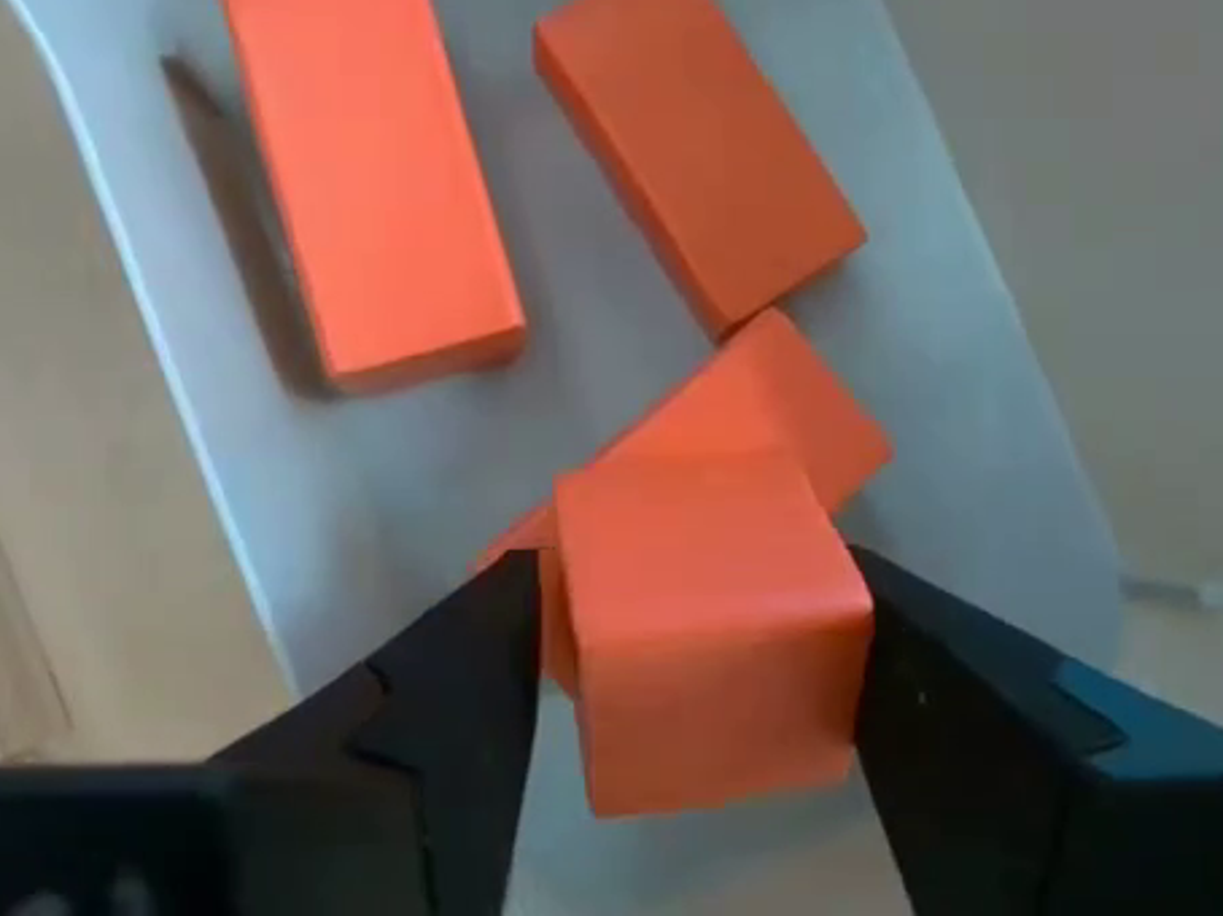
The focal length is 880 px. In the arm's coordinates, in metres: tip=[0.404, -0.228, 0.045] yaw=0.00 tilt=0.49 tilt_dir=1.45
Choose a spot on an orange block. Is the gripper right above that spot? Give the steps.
Orange block: pixel (709, 631)
Spot straight below the gripper: (696, 581)
Gap right in the picture ~ -0.002 m
Gap up in the picture ~ -0.004 m
Picture right, in the arm's axes = (cos(yaw), sin(yaw)) = (cos(0.00), sin(0.00)) = (1.000, 0.000)
Picture up, in the arm's axes = (-sin(yaw), cos(yaw)) = (0.000, 1.000)
Move = gap right * picture right + gap up * picture up = -0.002 * (1.000, 0.000) + (-0.004) * (0.000, 1.000) = (-0.002, -0.004) m
Target = tip + move = (0.404, -0.228) + (-0.002, -0.004) = (0.402, -0.232) m
Distance to move = sqrt((-0.002)**2 + (-0.004)**2) = 0.004 m
Lined up (within 0.02 m)? 0.004 < 0.02, so yes
